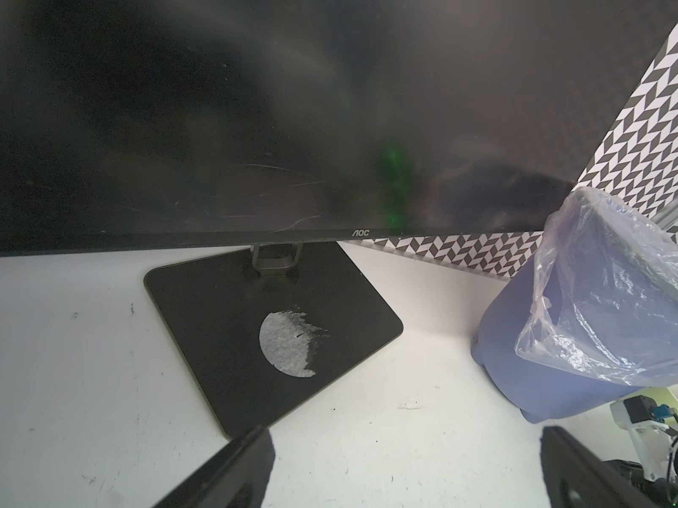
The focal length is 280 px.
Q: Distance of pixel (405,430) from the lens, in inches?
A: approx. 12.5 inches
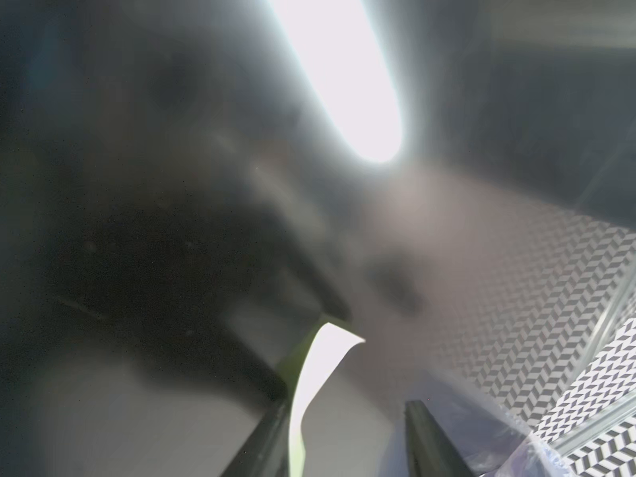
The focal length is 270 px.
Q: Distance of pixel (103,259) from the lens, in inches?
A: approx. 2.8 inches
